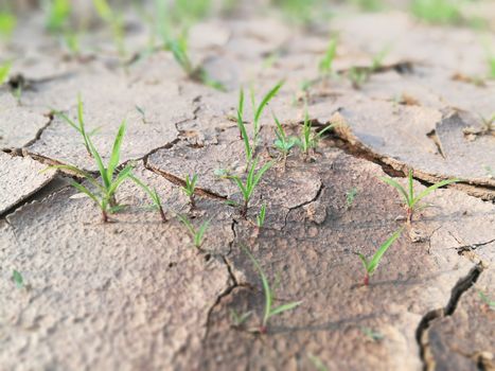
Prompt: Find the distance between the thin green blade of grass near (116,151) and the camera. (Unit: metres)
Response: ~0.415 metres.

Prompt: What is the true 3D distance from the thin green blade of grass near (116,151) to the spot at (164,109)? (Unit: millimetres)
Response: ~136 millimetres.

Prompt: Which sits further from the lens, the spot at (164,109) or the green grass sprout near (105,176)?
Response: The spot at (164,109).

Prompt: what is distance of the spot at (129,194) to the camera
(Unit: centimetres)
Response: ~43.2 centimetres.

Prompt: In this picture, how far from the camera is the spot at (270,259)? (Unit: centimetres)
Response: ~40.1 centimetres.

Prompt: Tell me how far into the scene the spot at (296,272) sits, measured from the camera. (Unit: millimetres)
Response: ~396 millimetres.

